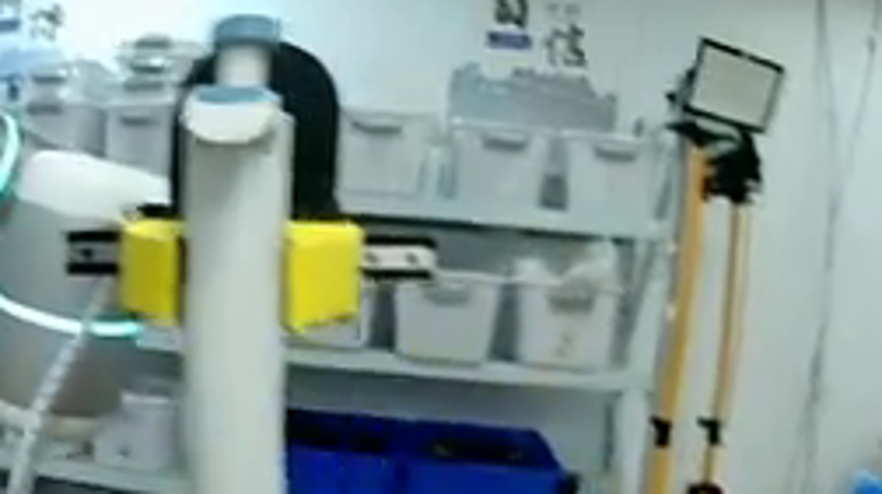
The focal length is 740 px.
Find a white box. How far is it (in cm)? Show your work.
Pixel: (442, 320)
Opposite edges: (398, 311), (496, 321)
Size in pixels = √((496 − 398)² + (321 − 311)²) = 99 px
Real size ≈ 25.0 cm
Distance = focal length × real size ÷ size in pixels = 740 × 25.0 ÷ 99 = 186.9 cm
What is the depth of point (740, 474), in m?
2.531
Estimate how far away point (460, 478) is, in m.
1.897
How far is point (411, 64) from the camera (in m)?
2.474
